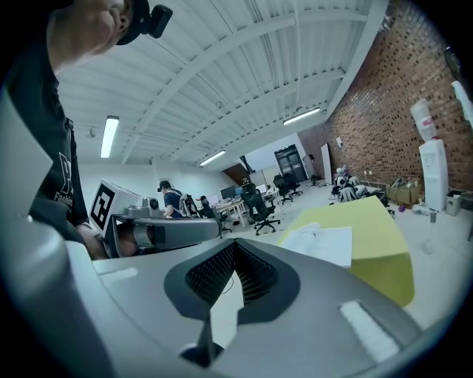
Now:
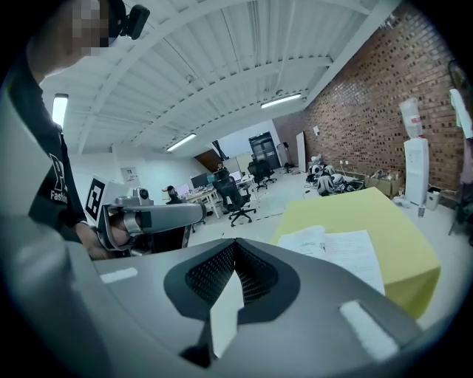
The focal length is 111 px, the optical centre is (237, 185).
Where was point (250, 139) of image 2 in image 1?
[275, 153]
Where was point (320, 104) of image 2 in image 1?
[340, 115]
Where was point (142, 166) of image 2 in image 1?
[177, 178]
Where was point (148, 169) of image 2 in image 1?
[182, 180]
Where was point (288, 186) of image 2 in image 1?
[314, 199]
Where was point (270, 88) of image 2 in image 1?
[291, 105]
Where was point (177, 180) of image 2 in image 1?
[208, 191]
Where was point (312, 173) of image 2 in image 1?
[337, 185]
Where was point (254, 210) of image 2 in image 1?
[278, 221]
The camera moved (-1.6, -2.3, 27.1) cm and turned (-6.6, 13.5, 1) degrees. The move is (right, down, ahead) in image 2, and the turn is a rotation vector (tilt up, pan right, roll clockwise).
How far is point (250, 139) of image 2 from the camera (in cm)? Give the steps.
Match in image 1: (275, 153)
Lens distortion: small
Corrected for the turn = (275, 153) rotated by (6.6, -13.5, -1) degrees = (248, 140)
Disparity in x = 248 - 250 = -2 px, too small to triangulate
Estimated depth ≈ 558.9 cm
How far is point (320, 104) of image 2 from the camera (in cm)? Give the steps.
Match in image 1: (340, 115)
Lens distortion: too large to triangulate
Estimated depth ≈ 241.7 cm
